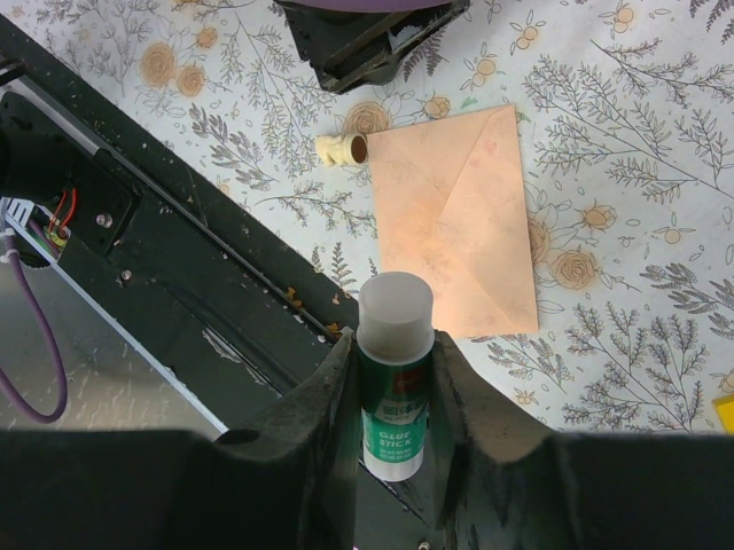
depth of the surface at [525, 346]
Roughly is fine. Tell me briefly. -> The depth is 345 mm.
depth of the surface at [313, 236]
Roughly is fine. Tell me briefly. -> The depth is 406 mm.
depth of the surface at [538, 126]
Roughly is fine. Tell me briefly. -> The depth is 340 mm.
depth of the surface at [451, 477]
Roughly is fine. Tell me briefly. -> The depth is 87 mm.
